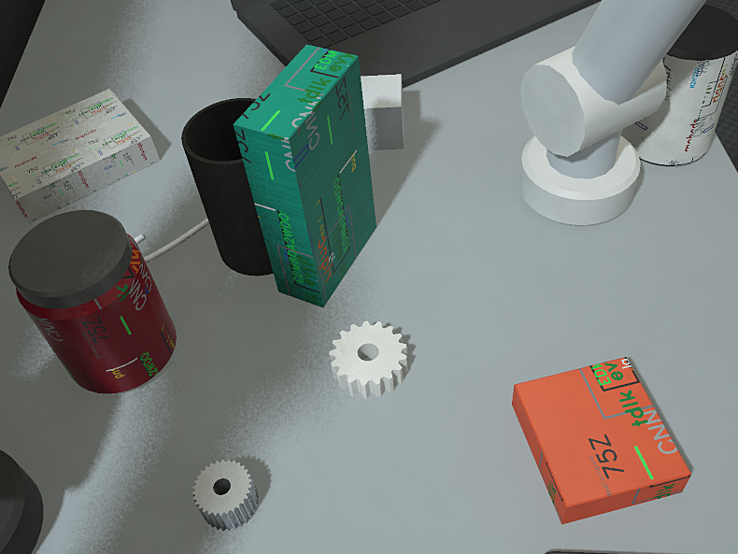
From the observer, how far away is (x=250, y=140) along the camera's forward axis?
46.2 cm

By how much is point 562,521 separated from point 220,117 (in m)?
0.36

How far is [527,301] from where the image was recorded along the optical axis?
557 mm

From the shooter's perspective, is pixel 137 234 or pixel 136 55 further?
pixel 136 55

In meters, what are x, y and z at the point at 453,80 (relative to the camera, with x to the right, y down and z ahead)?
(0.082, -0.189, 0.736)

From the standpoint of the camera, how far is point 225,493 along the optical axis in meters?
0.45

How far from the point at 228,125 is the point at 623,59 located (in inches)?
11.00

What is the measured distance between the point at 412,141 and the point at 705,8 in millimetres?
255

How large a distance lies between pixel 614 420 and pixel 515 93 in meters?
0.36

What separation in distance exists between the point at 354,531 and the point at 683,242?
1.083ft

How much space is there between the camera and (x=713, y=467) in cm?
46.4

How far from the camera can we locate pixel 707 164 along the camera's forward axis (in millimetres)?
633

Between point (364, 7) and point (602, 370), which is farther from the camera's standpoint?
point (364, 7)

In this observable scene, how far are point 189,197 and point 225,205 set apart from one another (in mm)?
134

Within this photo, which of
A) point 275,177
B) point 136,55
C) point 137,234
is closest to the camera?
point 275,177

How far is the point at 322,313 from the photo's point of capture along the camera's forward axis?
56.5 centimetres

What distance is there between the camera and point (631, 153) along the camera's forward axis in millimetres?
598

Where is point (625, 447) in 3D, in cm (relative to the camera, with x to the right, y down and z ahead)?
(15.1, 10.1, 44.9)

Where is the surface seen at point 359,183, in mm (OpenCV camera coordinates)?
(-7, -68, 558)

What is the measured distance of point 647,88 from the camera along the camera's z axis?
0.53 metres

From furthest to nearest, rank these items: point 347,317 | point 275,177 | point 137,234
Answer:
point 137,234
point 347,317
point 275,177

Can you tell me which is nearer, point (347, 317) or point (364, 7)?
point (347, 317)

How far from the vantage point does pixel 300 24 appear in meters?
0.80
